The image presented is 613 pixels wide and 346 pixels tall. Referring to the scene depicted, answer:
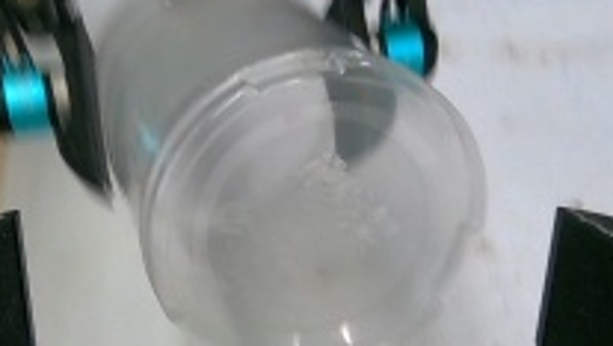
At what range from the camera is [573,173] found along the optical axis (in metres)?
0.320

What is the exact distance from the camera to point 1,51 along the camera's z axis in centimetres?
13.8

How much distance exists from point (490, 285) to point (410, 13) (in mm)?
148

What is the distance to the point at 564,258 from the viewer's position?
9.8 centimetres

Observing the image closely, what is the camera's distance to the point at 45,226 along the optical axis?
27.8 cm

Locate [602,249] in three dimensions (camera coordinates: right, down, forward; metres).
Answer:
(0.038, 0.010, 0.090)

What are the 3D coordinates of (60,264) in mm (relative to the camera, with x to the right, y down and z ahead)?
(-105, 39, 263)

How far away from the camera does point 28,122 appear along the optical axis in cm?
13.6

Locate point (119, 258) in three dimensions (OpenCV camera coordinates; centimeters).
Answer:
(-8.0, 3.7, 26.7)

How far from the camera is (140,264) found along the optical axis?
0.266 metres

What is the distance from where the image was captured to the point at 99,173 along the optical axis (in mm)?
144

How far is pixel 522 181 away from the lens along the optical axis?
31.3cm

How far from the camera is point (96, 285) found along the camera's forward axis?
0.256m

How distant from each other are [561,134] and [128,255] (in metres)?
0.219
